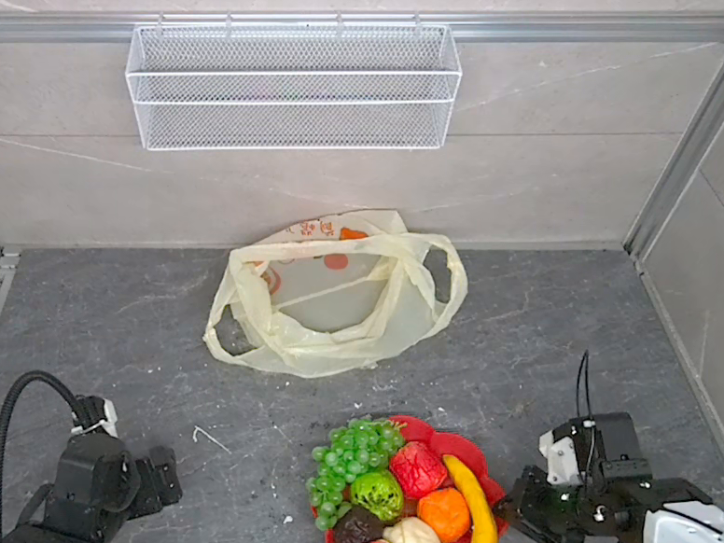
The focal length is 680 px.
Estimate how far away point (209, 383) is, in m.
1.048
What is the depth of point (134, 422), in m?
1.007
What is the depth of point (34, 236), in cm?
124.0
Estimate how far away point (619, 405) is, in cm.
103.0
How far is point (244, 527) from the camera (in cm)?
90.6
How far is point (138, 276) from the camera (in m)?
1.190
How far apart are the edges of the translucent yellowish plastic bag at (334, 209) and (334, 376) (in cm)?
30.1
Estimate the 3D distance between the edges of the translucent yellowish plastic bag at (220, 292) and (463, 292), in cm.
37.7
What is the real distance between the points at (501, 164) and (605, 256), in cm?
29.0
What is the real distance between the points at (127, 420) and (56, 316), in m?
0.249
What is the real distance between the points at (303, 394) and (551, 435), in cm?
35.5
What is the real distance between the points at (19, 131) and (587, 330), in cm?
97.4
